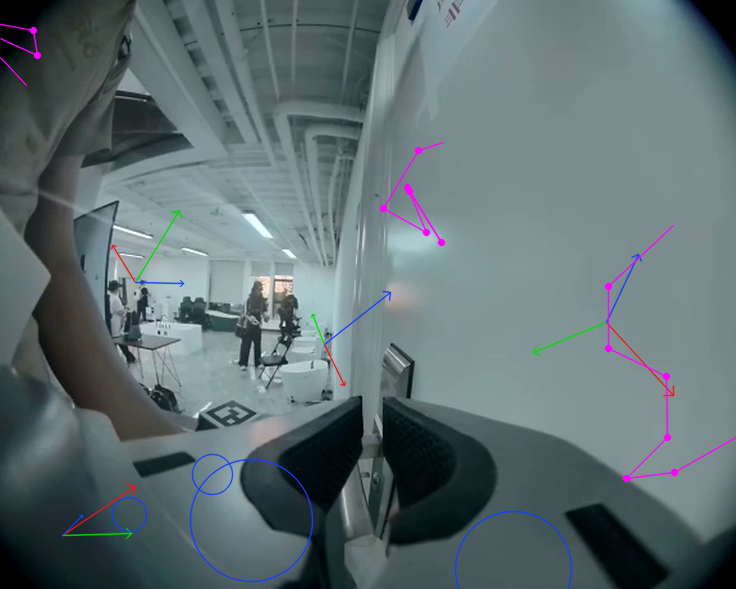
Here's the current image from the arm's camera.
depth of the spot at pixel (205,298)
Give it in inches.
I'd say 142.9 inches.
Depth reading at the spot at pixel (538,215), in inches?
2.6 inches or so.
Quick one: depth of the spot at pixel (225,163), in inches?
Depth: 53.0 inches.
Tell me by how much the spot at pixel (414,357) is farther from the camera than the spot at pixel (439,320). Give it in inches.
The spot at pixel (414,357) is farther by 1.5 inches.
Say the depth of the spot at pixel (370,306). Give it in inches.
Close to 13.3 inches.
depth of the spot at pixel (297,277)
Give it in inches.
About 158.3 inches from the camera.
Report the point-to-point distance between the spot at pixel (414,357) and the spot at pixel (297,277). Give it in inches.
About 164.1 inches, straight-line.
